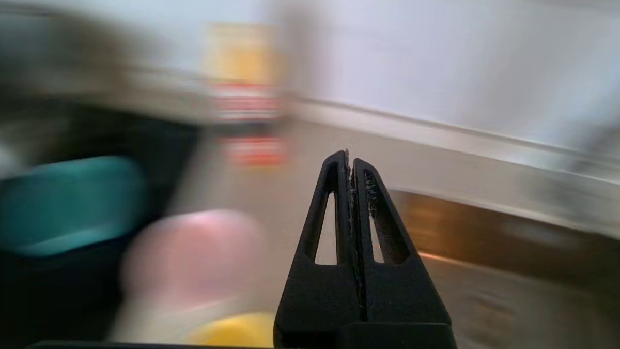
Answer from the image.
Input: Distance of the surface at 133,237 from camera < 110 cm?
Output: yes
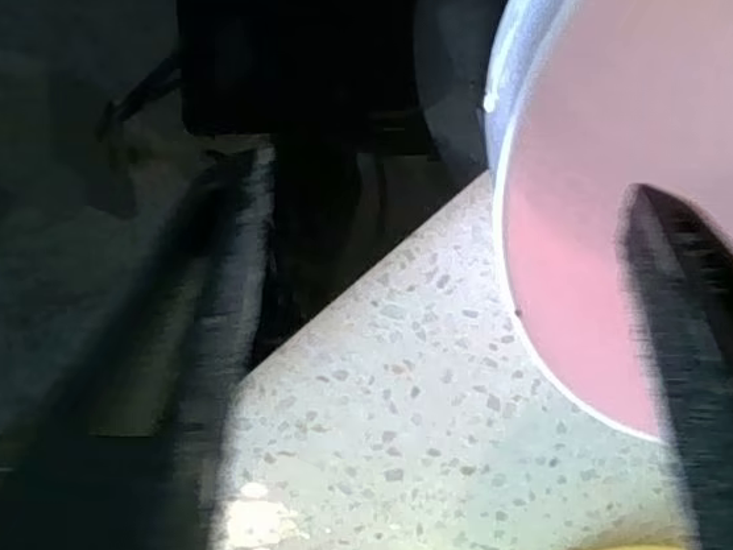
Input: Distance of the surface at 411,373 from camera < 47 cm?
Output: yes
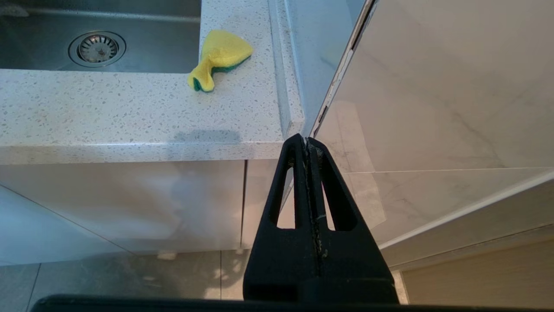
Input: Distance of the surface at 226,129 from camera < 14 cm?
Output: no
